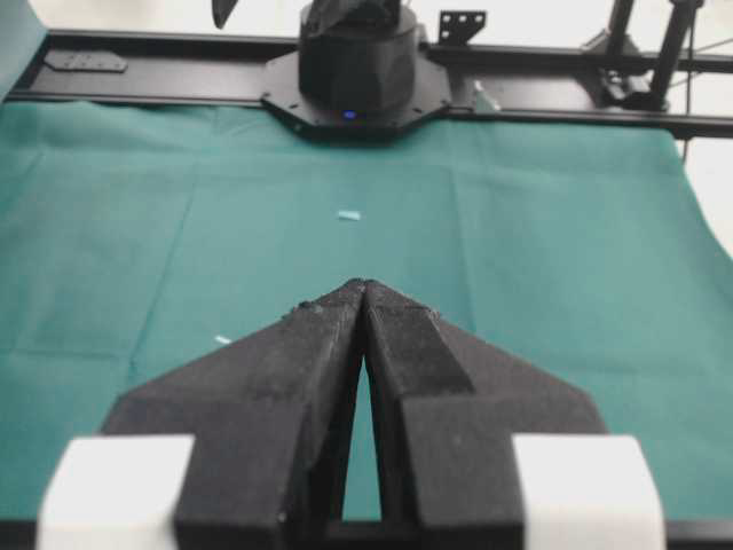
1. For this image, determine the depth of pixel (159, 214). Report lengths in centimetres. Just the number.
62.8
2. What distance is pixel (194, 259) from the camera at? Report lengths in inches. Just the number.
23.0
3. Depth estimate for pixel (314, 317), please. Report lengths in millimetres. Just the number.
98
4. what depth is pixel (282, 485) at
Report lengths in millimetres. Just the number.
56
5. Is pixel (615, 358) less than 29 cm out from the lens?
no
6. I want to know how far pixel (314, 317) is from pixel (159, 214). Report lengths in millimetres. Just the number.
556
